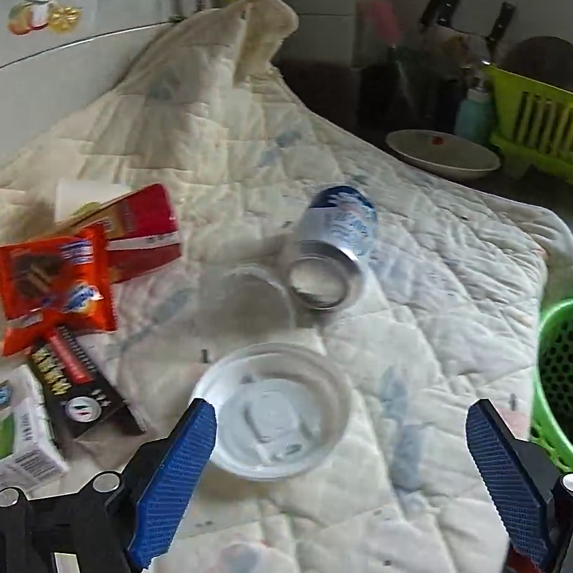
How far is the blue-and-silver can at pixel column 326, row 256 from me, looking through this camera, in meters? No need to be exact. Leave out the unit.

0.26

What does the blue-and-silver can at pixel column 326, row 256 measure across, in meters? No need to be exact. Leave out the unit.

0.06

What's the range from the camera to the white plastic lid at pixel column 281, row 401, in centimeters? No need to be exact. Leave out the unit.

23

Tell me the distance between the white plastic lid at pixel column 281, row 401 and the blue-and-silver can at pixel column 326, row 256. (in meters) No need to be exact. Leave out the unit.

0.10

